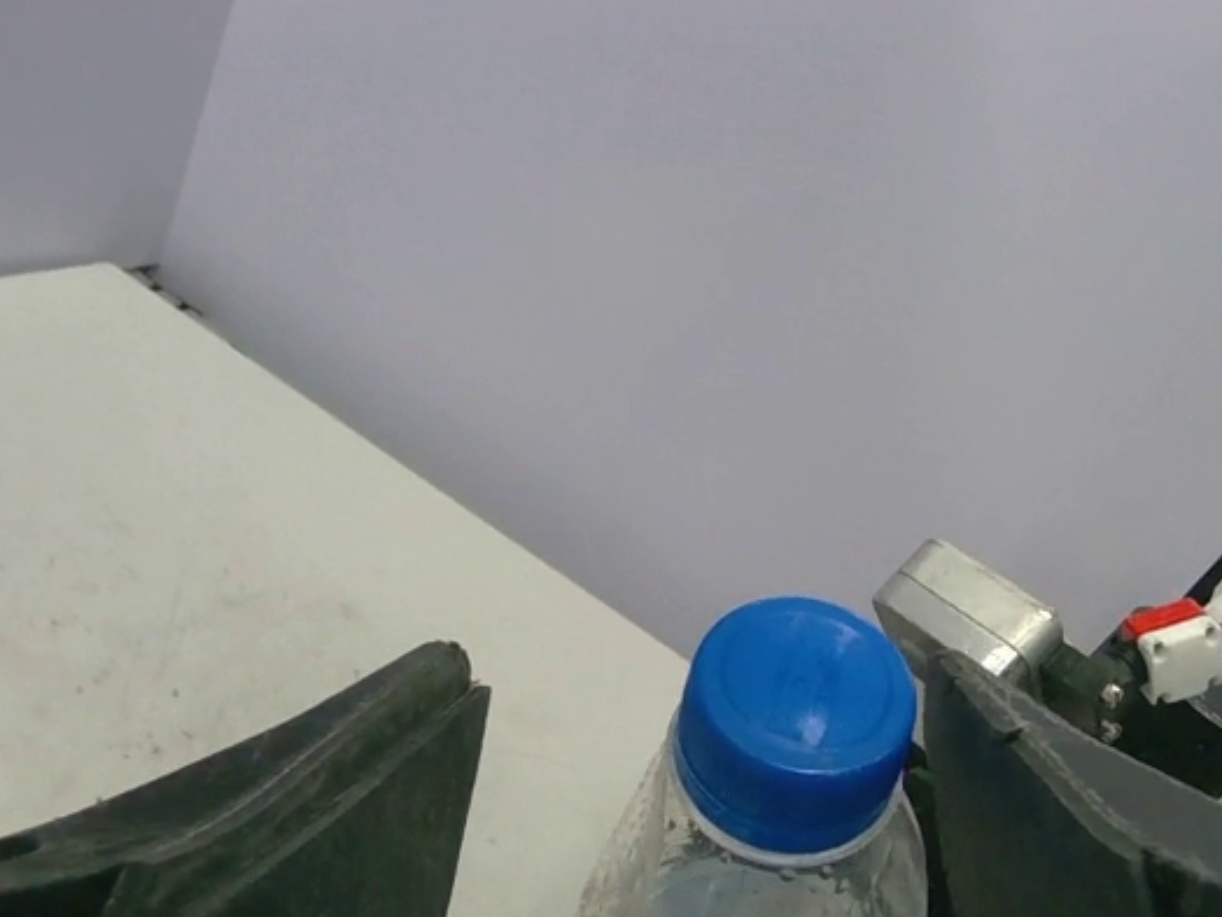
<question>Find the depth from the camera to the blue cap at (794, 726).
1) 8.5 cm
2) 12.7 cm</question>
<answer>2</answer>
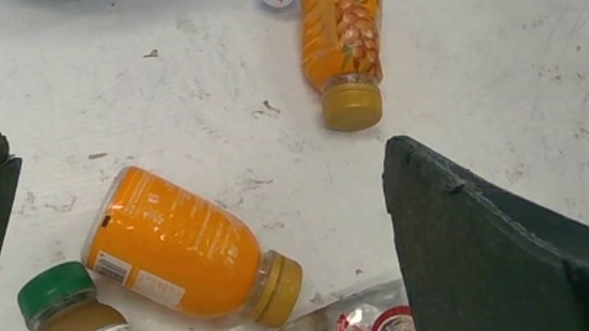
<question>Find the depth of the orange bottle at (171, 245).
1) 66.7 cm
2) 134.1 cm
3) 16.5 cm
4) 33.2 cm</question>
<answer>4</answer>
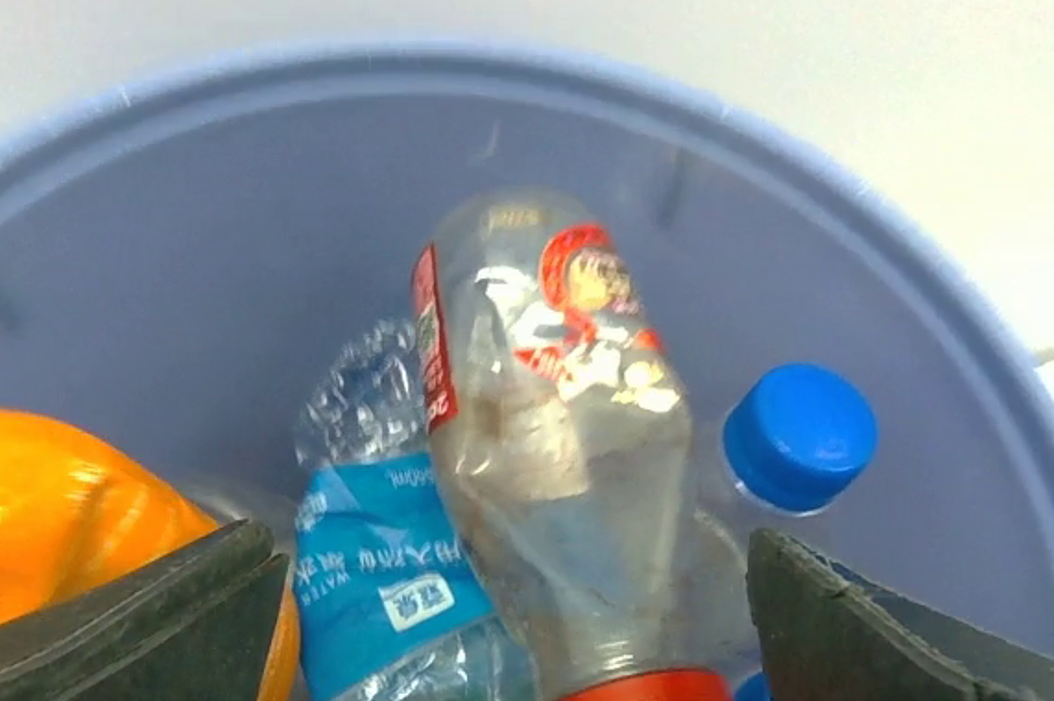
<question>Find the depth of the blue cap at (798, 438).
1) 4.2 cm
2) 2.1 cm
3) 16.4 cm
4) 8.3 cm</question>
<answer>3</answer>
